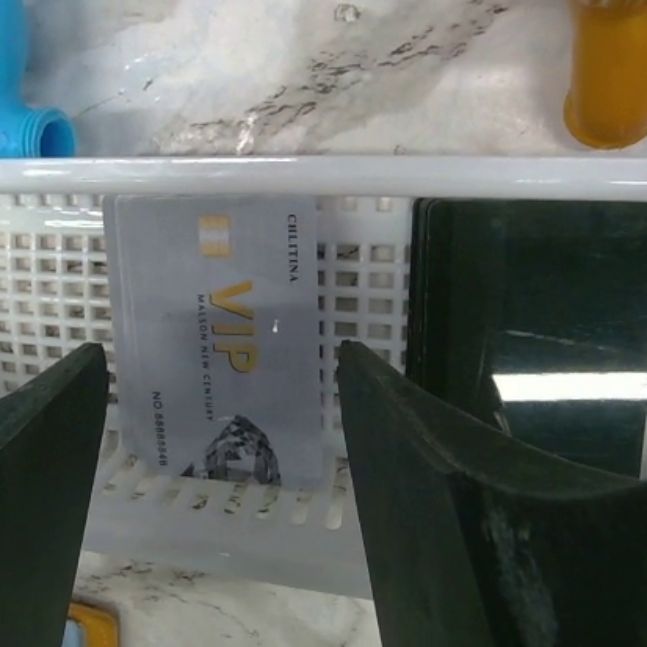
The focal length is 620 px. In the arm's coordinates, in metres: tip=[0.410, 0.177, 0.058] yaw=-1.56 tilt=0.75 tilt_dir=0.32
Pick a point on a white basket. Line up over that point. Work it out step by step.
White basket: at (24, 243)
Spot straight below the gripper: (250, 330)
Gap right in the picture ≈ -0.081 m
Gap up in the picture ≈ 0.022 m
Picture right, in the arm's axes = (cos(yaw), sin(yaw)) = (cos(-1.56), sin(-1.56)) = (0.011, -1.000)
Picture up, in the arm's axes = (-sin(yaw), cos(yaw)) = (1.000, 0.011)
Move = gap right · picture right + gap up · picture up = -0.081 · (0.011, -1.000) + 0.022 · (1.000, 0.011) = (0.021, 0.081) m
Target = tip + move = (0.410, 0.177) + (0.021, 0.081) = (0.431, 0.258) m
Distance to move = √(0.021² + 0.081²) = 0.084 m
Lined up to begin with (within 0.02 m)? 0.084 ≥ 0.02, so no
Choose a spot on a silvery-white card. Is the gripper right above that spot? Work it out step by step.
Silvery-white card: at (246, 361)
Spot straight below the gripper: (250, 330)
Gap right in the picture ≈ -0.001 m
Gap up in the picture ≈ -0.010 m
Picture right, in the arm's axes = (cos(yaw), sin(yaw)) = (cos(-1.56), sin(-1.56)) = (0.011, -1.000)
Picture up, in the arm's axes = (-sin(yaw), cos(yaw)) = (1.000, 0.011)
Move = gap right · picture right + gap up · picture up = -0.001 · (0.011, -1.000) + (-0.010) · (1.000, 0.011) = (-0.010, 0.001) m
Target = tip + move = (0.410, 0.177) + (-0.010, 0.001) = (0.400, 0.178) m
Distance to move = √((-0.010)² + 0.001²) = 0.010 m
Lined up (within 0.02 m)? 0.010 < 0.02, so yes
